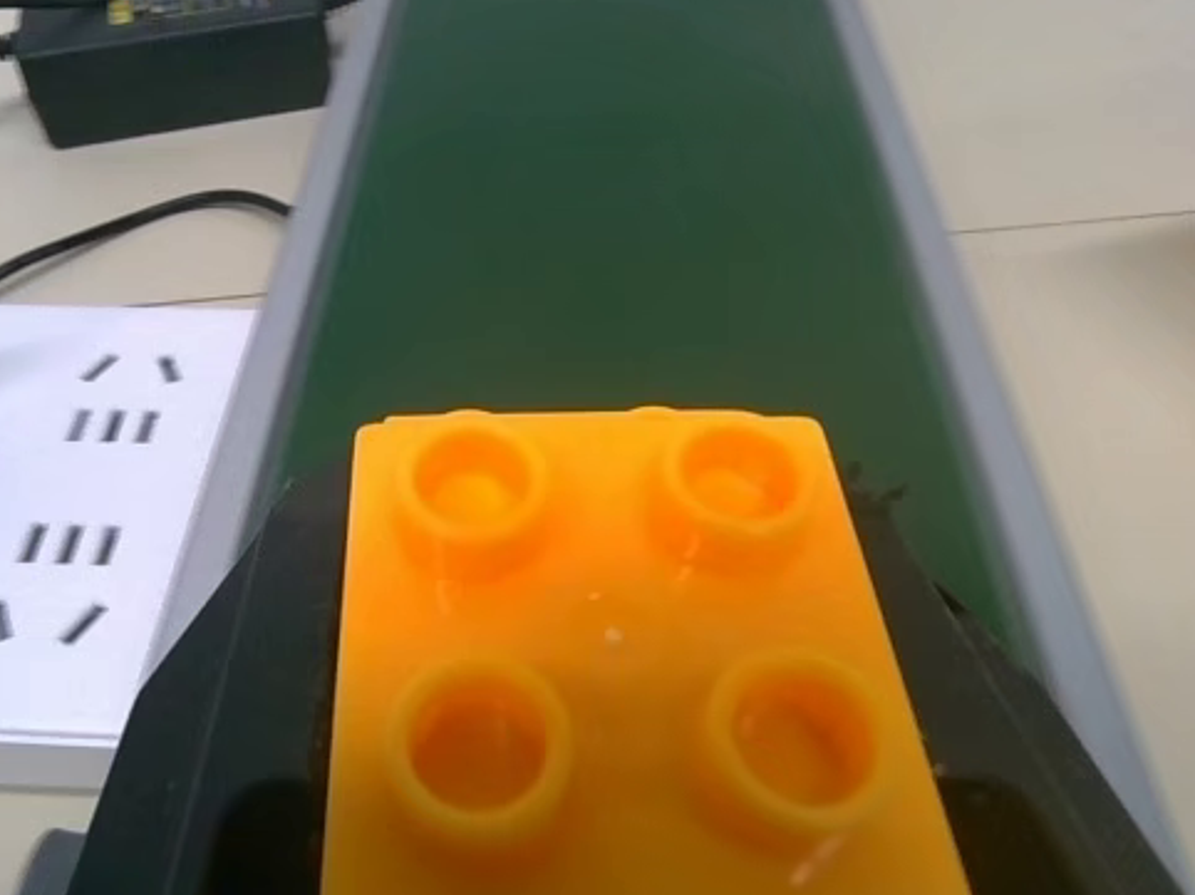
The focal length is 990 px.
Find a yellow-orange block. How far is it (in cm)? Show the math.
Location: (628, 752)
Edge pixels: (338, 692), (903, 692)
Size in the image = 903 - 338 = 565 px
Physical size ≈ 3.6 cm
Distance from the camera = focal length × physical size / size in the image = 990 × 3.6 / 565 = 6.3 cm
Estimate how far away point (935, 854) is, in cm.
5.7
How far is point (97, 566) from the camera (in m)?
0.18
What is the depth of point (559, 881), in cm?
5.6
